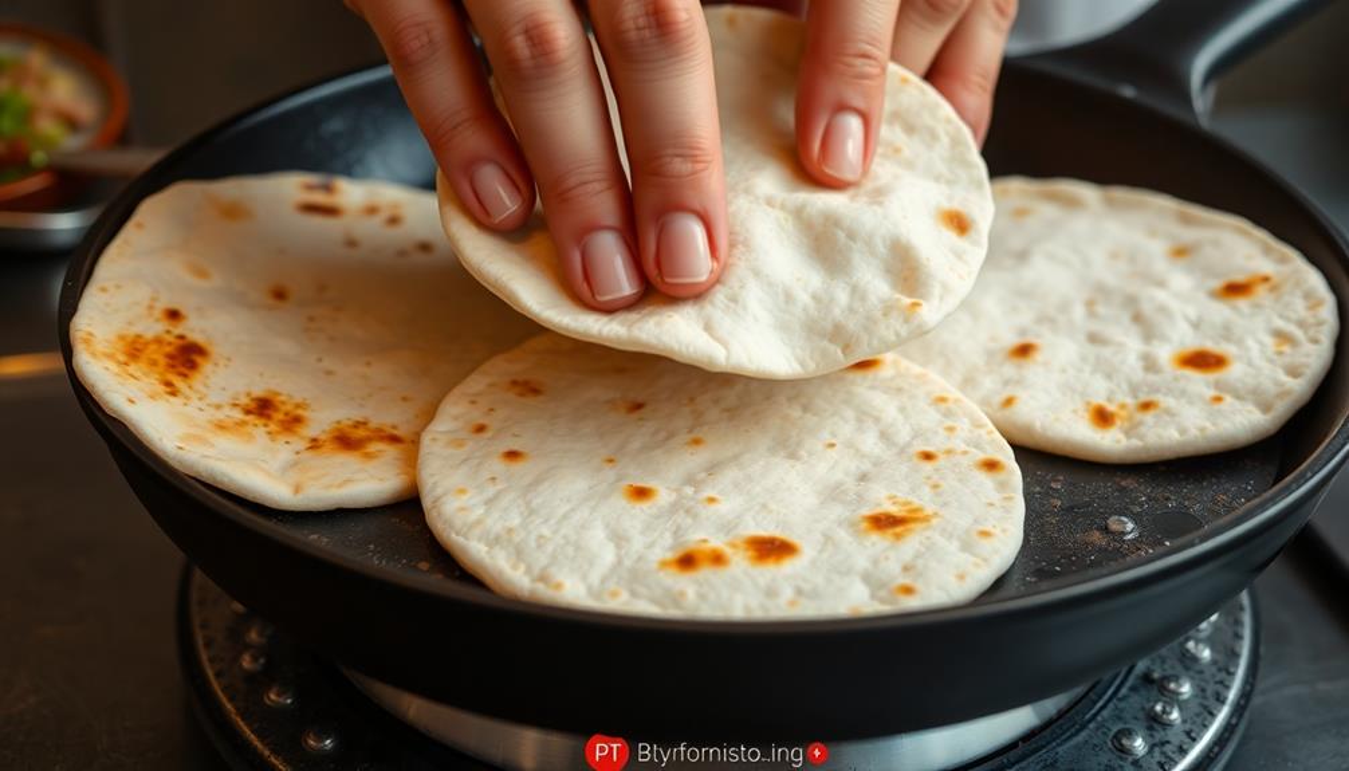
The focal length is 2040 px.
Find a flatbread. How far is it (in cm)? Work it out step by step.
Location: (718, 484)
Edges: (423, 468), (1022, 504)
Size in the image = sqrt((1022 - 423)^2 + (504 - 468)^2) = 600 px
Real size: about 13.3 cm
Distance = focal length * real size / size in the image = 2040 * 13.3 / 600 = 45.2 cm
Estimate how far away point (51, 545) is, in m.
0.555
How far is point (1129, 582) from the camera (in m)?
0.388
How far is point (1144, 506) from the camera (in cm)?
46.8
